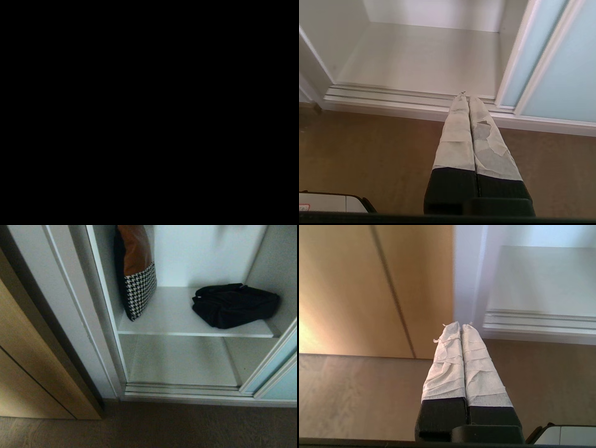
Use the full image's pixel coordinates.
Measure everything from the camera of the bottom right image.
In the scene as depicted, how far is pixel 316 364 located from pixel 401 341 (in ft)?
1.36

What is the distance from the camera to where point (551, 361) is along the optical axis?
82.1 centimetres

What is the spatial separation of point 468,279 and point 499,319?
310 mm

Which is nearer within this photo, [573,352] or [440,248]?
[440,248]

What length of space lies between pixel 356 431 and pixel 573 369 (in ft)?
2.77

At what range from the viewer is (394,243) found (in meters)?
0.41

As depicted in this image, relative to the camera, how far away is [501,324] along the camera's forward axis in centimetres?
84.1

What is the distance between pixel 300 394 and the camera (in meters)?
0.75

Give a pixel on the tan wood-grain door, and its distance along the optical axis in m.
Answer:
[334, 286], 0.508 m

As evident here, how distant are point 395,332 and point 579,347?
29.70 inches

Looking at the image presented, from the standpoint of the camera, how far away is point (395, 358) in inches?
32.91

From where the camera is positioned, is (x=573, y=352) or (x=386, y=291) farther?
(x=573, y=352)

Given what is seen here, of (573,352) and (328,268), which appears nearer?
(328,268)

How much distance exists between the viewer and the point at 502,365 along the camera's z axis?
2.667 feet

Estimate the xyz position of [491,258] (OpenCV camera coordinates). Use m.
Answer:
(0.122, -0.216, 0.565)

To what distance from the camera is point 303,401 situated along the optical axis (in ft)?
2.42

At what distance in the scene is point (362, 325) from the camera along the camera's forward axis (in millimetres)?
641

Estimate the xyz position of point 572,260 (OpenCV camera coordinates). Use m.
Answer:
(0.639, -0.386, 1.052)
